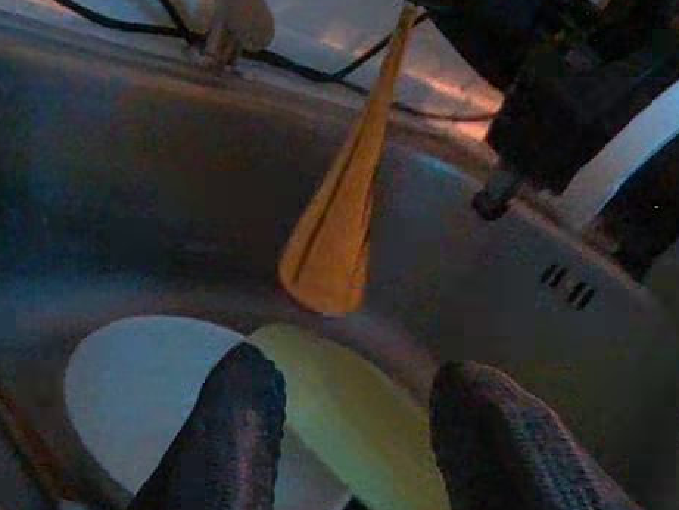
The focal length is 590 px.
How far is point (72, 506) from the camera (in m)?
0.30
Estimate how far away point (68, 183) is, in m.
0.37
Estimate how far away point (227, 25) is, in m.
0.39
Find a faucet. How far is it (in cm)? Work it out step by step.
Location: (242, 22)
Endpoints: (211, 25), (274, 25)
Span in pixels = 274 - 211 = 63 px
True span: about 4.3 cm
Depth = focal length * true span / span in pixels = 590 * 4.3 / 63 = 40.3 cm
